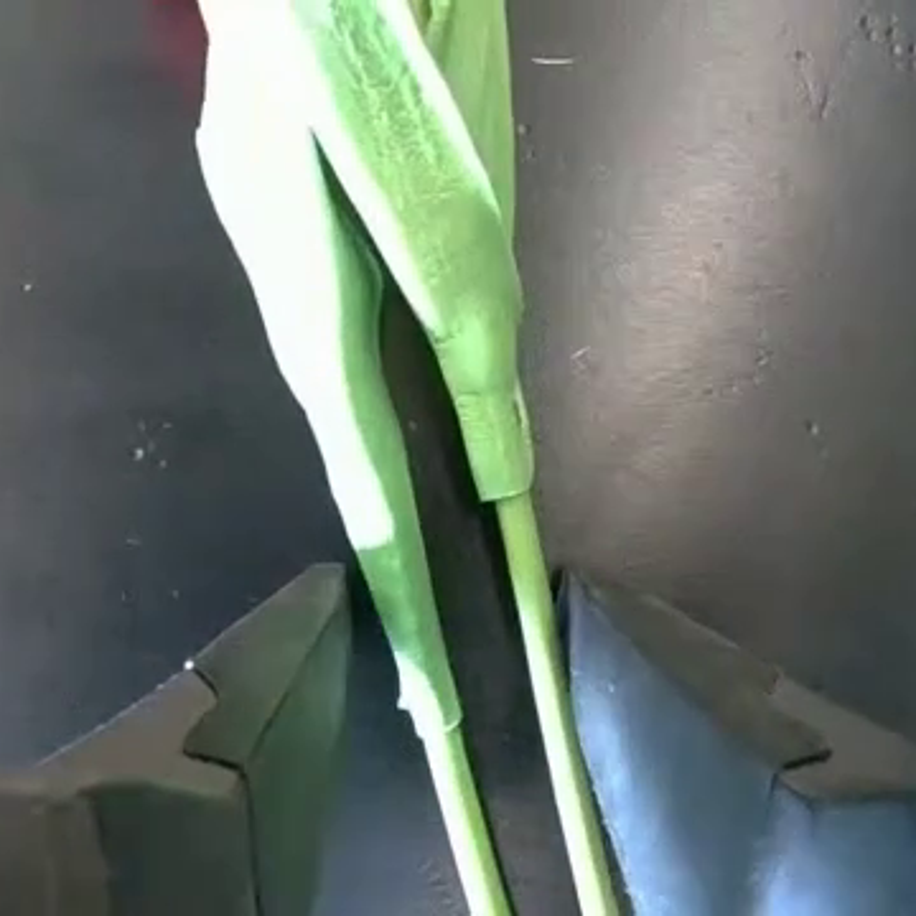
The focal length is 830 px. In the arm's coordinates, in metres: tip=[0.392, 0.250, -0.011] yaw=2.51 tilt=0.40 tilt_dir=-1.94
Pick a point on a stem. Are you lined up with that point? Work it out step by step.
Stem: at (520, 530)
Where the gripper would land: (468, 609)
Error right in the image ~ 0.006 m
Error up in the image ~ 0.011 m
Image right, in the arm's axes = (cos(yaw), sin(yaw)) = (cos(2.51), sin(2.51)) = (-0.807, 0.590)
Image up, in the arm's axes = (-sin(yaw), cos(yaw)) = (-0.590, -0.807)
Move = error right * image right + error up * image up = 0.006 * (-0.807, 0.590) + 0.011 * (-0.590, -0.807) = (-0.011, -0.005) m
Target = tip + move = (0.392, 0.250) + (-0.011, -0.005) = (0.381, 0.245) m
Length of the move = sqrt((-0.011)**2 + (-0.005)**2) = 0.012 m
Lined up (within 0.02 m)? 0.012 < 0.02, so yes
